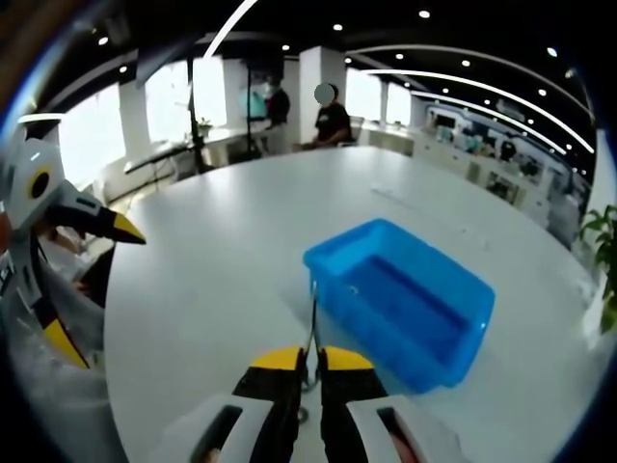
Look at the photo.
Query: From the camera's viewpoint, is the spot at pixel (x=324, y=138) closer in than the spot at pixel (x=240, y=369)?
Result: No.
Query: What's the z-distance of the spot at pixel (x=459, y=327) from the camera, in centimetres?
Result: 17.0 centimeters.
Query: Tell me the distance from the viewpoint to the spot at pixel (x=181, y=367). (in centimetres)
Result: 13.7 centimeters.
